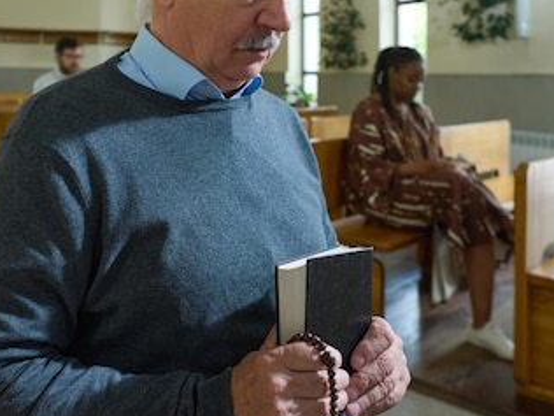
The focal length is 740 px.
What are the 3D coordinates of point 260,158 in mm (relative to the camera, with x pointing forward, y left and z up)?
(1048, 24, 70)

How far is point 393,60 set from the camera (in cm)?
324

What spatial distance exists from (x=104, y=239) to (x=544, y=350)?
79.1 inches

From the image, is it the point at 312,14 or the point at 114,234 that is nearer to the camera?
the point at 114,234

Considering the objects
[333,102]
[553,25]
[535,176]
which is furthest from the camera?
[333,102]

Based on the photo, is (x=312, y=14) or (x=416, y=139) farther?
(x=312, y=14)

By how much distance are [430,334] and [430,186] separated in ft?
1.97

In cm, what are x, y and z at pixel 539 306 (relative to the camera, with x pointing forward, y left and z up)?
(253, -86, -32)

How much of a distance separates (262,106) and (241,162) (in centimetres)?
17

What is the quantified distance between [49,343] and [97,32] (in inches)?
372

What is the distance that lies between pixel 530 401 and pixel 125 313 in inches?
77.0

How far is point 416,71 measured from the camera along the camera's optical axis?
321cm

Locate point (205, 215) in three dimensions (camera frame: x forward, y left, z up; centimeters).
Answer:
(93, 9, -1)

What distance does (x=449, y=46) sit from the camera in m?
6.56

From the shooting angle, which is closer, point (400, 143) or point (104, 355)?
point (104, 355)

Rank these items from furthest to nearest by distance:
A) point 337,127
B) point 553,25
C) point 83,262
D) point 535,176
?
point 553,25 > point 337,127 > point 535,176 > point 83,262

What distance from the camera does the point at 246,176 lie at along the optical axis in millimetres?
1006

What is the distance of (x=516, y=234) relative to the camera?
257 cm

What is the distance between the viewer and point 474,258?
9.70 ft

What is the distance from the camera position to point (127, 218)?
0.88 m

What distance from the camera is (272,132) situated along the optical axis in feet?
3.71

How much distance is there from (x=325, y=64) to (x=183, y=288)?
23.7 ft

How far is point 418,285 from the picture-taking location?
376cm
